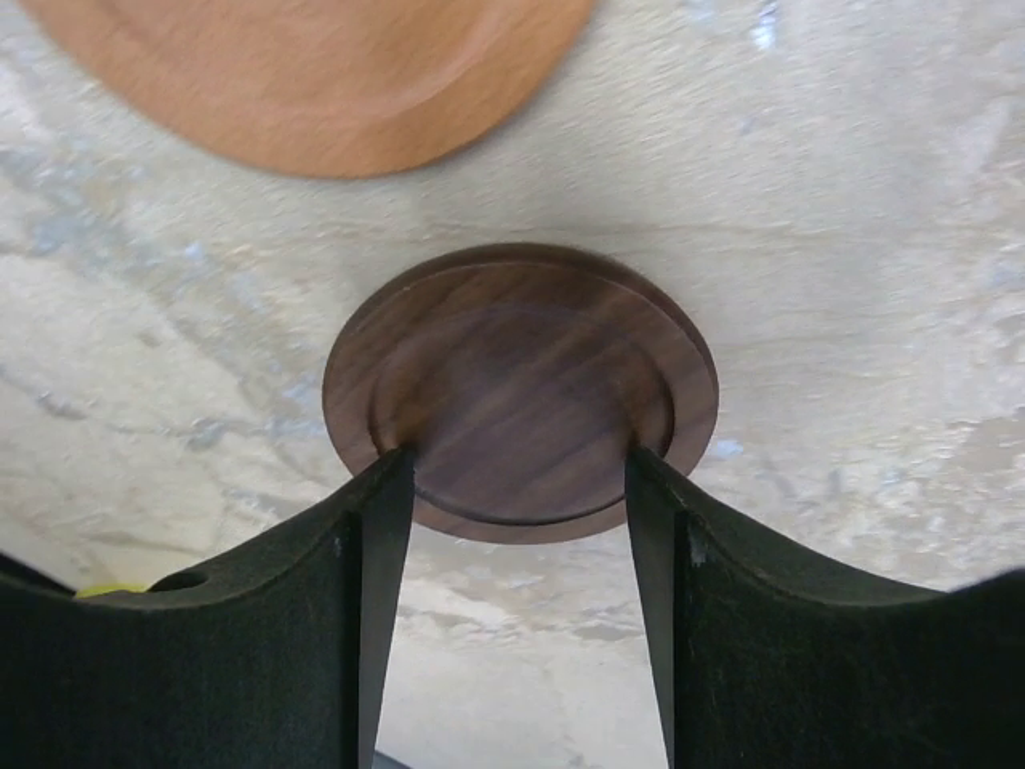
estimated width of the dark brown coaster near [521, 369] (centimetres) ... 8.7
the dark brown coaster near [521, 369] or the light brown coaster near [306, 72] farther away ... dark brown coaster
the dark brown coaster near [521, 369] → the light brown coaster near [306, 72] length (centimetres) ... 6.6
